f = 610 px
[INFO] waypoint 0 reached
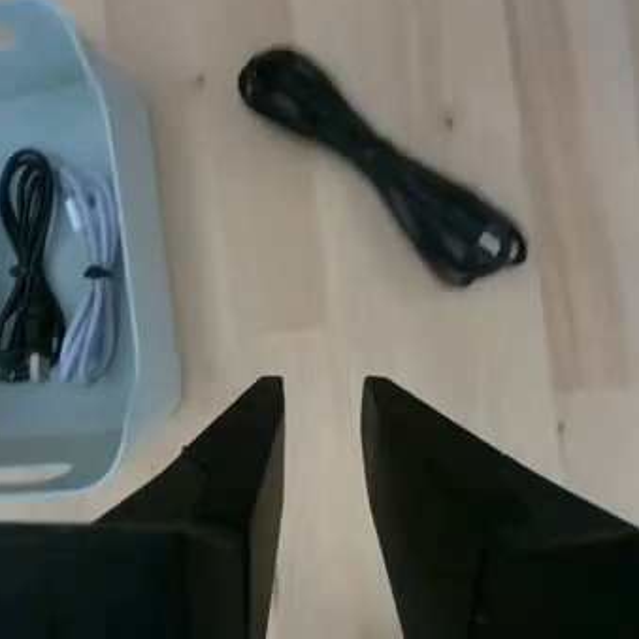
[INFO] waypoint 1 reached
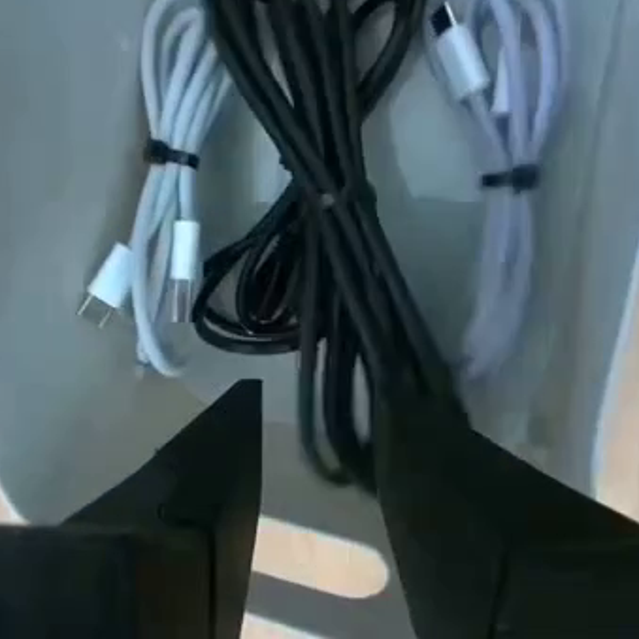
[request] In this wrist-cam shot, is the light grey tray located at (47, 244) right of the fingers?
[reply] No
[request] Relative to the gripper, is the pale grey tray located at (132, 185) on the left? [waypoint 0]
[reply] Yes
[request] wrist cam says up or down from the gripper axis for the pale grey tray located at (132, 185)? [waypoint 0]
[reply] Up
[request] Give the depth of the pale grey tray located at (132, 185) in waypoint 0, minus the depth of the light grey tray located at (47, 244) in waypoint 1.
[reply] 0.116 m
